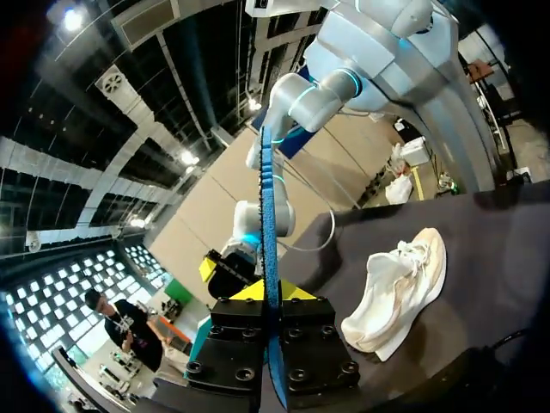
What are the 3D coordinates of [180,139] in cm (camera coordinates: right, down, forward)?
(-377.2, -289.1, 633.4)

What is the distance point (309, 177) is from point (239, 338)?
7.767 feet

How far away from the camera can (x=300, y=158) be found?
2287mm

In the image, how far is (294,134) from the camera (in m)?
1.901

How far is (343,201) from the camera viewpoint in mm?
2389

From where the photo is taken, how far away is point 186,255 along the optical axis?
7.891 ft

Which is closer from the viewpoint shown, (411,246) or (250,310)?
(250,310)

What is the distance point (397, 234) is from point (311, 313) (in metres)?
0.496

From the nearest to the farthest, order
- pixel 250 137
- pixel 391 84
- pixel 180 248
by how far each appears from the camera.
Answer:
pixel 391 84
pixel 250 137
pixel 180 248

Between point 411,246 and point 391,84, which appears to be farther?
point 391,84

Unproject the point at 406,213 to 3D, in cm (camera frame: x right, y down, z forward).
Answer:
(41.4, 1.0, 45.8)

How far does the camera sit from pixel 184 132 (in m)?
6.243

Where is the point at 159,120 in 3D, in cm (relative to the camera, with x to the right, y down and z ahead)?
(-390.5, -307.7, 477.6)

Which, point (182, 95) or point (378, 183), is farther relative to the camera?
point (182, 95)

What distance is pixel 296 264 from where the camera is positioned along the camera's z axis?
85.8 cm

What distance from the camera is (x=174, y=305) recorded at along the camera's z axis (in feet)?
19.115

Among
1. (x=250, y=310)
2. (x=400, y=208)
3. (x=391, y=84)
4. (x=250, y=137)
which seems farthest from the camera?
(x=250, y=137)

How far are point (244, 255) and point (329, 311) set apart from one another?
13.01 inches

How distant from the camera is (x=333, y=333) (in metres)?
0.065

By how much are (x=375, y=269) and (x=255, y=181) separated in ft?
7.031

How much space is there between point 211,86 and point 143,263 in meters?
7.767

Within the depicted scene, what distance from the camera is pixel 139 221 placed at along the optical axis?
264.17 inches

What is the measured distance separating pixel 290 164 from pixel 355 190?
40.37 inches
